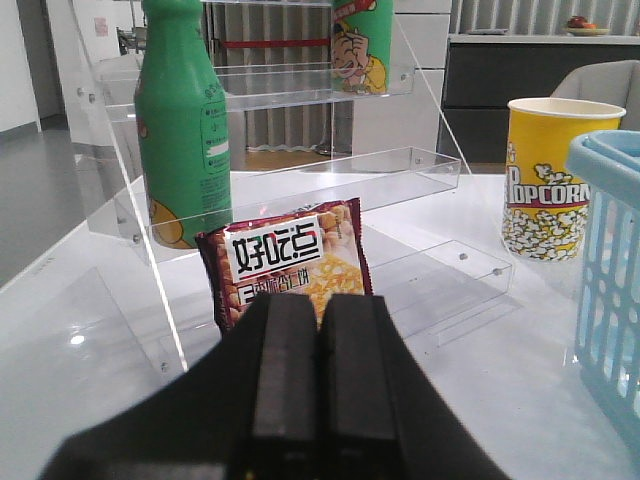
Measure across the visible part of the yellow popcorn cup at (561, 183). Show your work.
Physical size ≈ 19.6 cm
Edges: (556, 261), (567, 99)
Size in the image = √((567 - 556)² + (261 - 99)²) = 162 px
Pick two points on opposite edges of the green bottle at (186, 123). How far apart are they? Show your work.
Physical size ≈ 6.4 cm
Edges: (137, 126), (227, 121)
Size in the image = √((227 - 137)² + (126 - 121)²) = 90 px
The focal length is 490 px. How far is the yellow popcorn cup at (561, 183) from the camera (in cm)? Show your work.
Distance = focal length · physical size / size in the image = 490 · 19.6 / 162 = 59.3 cm
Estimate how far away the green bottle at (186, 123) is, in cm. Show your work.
Distance = focal length · physical size / size in the image = 490 · 6.4 / 90 = 34.8 cm
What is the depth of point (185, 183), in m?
0.362
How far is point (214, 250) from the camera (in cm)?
34.5
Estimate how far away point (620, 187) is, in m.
0.288
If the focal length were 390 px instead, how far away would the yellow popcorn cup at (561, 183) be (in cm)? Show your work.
Distance = focal length · physical size / size in the image = 390 · 19.6 / 162 = 47.2 cm
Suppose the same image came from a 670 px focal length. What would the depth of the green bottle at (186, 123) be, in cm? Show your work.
Distance = focal length · physical size / size in the image = 670 · 6.4 / 90 = 47.6 cm
